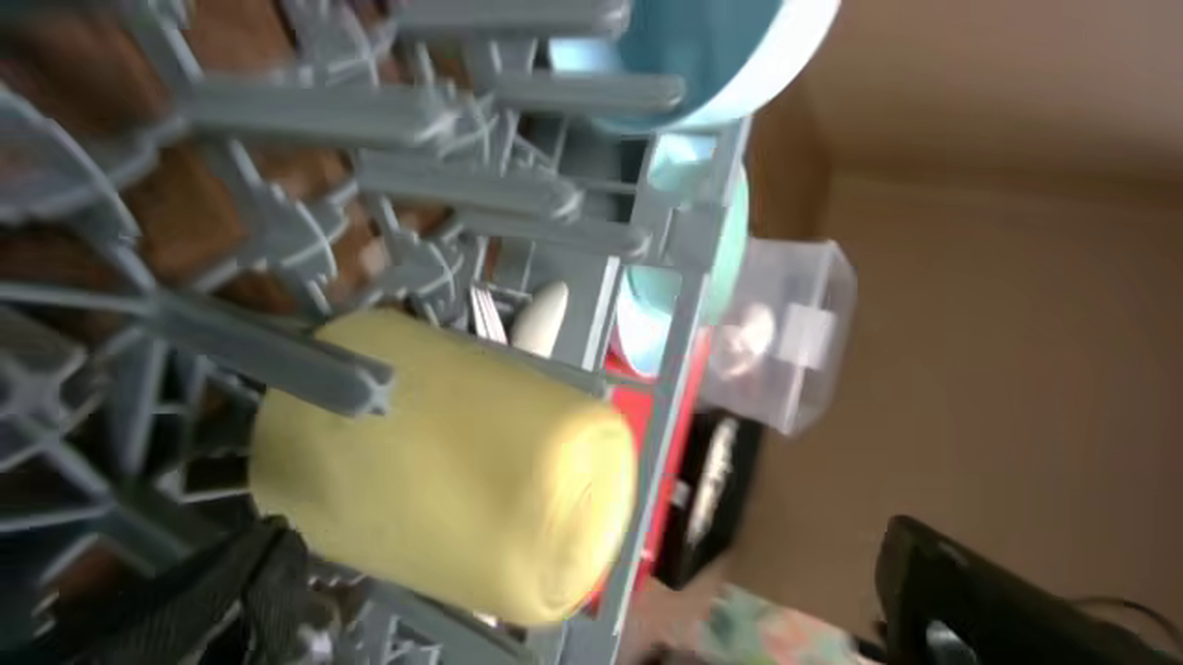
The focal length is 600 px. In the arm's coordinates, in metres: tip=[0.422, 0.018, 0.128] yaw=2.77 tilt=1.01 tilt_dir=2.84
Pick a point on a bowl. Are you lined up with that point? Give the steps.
Bowl: pixel (736, 45)
Spot straight below the gripper: (185, 360)
Offset right in the picture: about 0.144 m
Offset up in the picture: about 0.081 m
Picture right, in the arm's axes = (cos(yaw), sin(yaw)) = (cos(2.77), sin(2.77)) = (-0.932, 0.363)
Picture up, in the arm's axes = (-sin(yaw), cos(yaw)) = (-0.363, -0.932)
Move = offset right * picture right + offset up * picture up = 0.144 * (-0.932, 0.363) + 0.081 * (-0.363, -0.932) = (-0.164, -0.023) m
Goal = tip + move = (0.422, 0.018) + (-0.164, -0.023) = (0.258, -0.005) m
Length of the move = sqrt((-0.164)^2 + (-0.023)^2) = 0.166 m
Lined up (within 0.02 m)? 0.166 >= 0.02, so no
